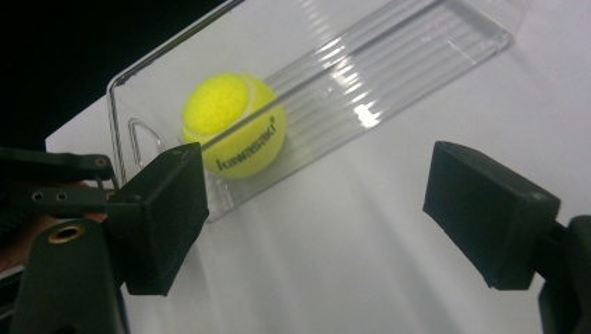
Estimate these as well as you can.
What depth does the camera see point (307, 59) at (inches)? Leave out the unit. 10.1
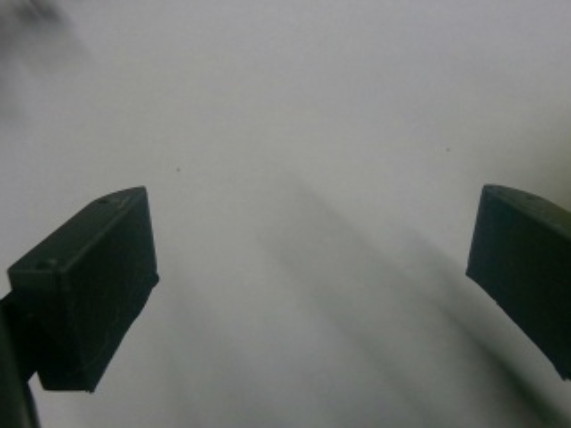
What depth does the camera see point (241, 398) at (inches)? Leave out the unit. 4.8
